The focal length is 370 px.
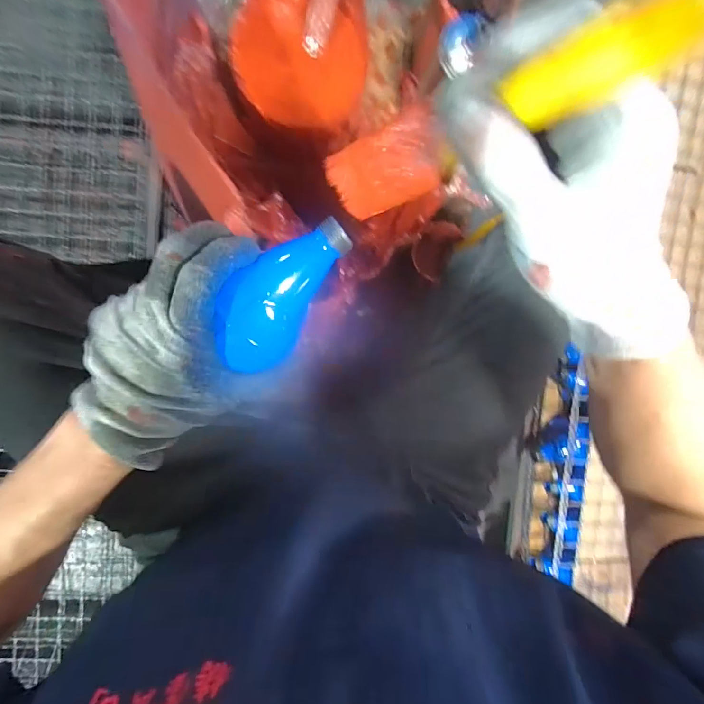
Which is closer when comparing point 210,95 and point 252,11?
point 252,11

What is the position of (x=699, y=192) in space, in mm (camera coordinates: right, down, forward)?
(577, -265, 644)

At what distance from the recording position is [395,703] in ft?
0.53

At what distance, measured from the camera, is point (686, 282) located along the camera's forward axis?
0.65 m

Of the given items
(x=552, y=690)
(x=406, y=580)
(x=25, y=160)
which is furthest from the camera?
(x=25, y=160)

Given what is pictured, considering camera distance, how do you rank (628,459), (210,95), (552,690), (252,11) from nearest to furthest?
(552,690) → (628,459) → (252,11) → (210,95)

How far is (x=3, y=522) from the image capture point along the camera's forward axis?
9.20 inches

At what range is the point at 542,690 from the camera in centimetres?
17.5

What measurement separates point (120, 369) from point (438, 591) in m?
0.23

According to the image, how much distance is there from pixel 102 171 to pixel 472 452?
2.287 feet

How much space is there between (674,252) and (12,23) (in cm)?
110.5

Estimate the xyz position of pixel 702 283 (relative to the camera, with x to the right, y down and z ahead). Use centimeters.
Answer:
(59.3, -11.6, 65.3)

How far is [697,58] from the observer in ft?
2.04

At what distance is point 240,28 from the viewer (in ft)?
1.40

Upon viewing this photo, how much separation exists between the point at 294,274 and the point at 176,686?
0.22 meters

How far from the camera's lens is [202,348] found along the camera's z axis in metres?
0.23

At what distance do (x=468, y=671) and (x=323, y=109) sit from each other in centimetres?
55.9

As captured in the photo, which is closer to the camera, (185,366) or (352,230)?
(185,366)

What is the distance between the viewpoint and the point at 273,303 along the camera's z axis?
9.74 inches

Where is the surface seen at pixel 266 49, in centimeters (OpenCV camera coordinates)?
(-9.9, -34.8, 43.9)

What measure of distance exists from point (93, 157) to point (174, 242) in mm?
553

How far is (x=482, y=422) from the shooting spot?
403 mm
